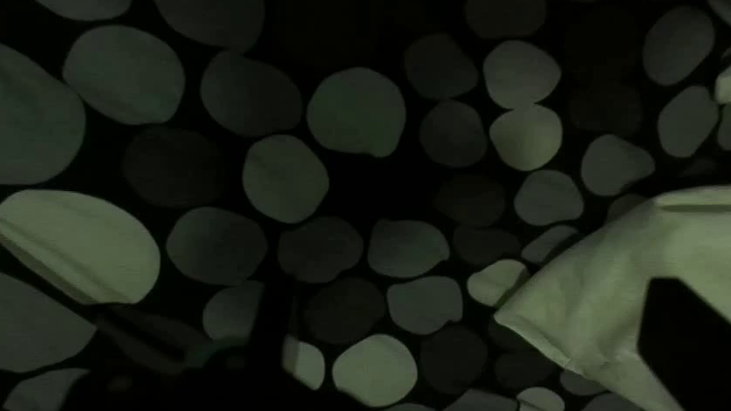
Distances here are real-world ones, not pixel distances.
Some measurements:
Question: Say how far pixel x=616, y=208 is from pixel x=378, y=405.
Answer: 199 millimetres

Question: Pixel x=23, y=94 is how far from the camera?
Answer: 308 millimetres

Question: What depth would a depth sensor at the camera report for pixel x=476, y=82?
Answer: 347 millimetres

